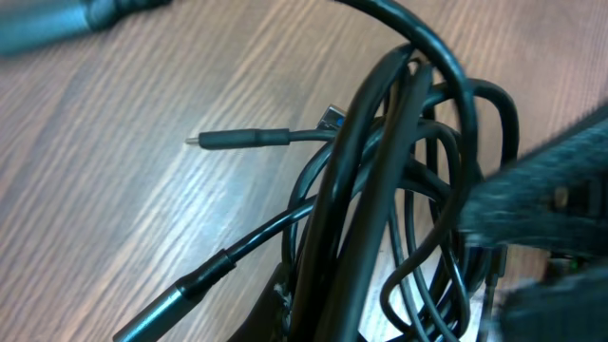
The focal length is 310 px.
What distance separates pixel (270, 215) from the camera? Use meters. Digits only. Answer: 0.277
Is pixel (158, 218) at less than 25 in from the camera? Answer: Yes.
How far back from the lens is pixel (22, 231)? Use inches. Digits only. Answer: 9.7
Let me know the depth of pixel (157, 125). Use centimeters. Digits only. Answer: 28.0
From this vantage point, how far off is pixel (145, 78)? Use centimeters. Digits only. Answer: 28.7
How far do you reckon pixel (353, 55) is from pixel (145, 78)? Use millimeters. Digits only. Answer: 207
